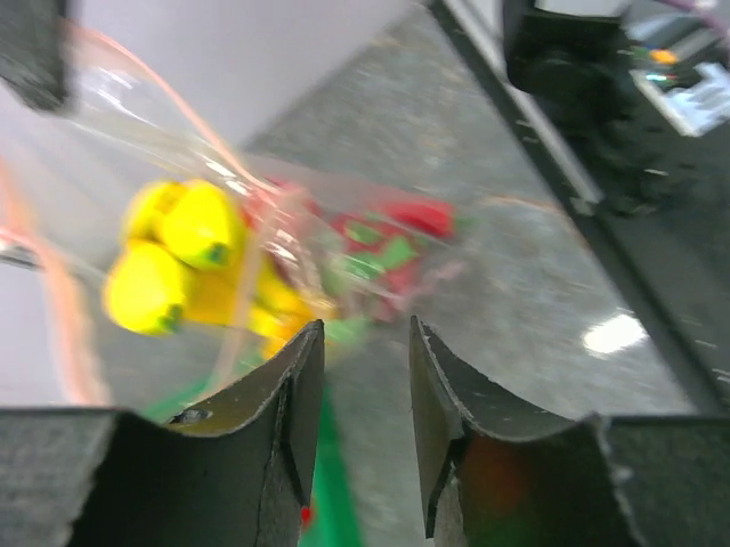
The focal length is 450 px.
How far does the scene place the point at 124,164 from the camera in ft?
2.049

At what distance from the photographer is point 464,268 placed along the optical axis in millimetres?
405

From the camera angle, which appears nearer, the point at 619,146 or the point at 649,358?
the point at 649,358

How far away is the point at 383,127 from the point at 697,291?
337 mm

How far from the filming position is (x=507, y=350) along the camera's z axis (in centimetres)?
36.6

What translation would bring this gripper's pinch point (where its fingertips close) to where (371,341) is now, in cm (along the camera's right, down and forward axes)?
(0.1, 4.5, 28.4)

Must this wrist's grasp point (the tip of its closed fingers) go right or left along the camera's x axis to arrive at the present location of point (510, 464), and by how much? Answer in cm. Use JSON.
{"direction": "right", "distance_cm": 1.6}

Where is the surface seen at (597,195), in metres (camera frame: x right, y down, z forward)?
(0.184, -0.065, 0.362)

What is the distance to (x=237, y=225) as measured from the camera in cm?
17.9

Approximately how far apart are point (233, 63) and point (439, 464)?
0.583 meters

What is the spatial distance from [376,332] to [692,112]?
0.317 m

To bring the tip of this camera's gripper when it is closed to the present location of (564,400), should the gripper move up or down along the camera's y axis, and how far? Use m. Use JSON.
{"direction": "down", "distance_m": 0.076}

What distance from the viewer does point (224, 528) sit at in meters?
0.056

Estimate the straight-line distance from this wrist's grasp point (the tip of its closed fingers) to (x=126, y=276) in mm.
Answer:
97

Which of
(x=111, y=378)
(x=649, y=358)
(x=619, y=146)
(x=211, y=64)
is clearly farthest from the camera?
(x=111, y=378)

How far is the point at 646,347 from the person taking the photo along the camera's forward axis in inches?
12.49

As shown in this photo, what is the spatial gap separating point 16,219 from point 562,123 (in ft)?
1.256

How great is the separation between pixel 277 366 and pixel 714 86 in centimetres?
40.7

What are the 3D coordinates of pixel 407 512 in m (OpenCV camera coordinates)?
(0.030, 0.198, 0.370)

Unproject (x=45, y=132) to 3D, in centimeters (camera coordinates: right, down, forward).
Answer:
(-40.9, -17.9, 55.4)

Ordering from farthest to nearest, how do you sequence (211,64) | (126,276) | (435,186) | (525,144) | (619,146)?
(211,64), (435,186), (525,144), (619,146), (126,276)

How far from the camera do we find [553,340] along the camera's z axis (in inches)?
13.78

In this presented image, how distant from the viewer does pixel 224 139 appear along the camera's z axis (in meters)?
0.635

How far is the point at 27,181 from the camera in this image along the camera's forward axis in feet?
1.987

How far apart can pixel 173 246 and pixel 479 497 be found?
0.151 metres

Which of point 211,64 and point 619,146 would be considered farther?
point 211,64

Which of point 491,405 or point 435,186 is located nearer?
point 491,405
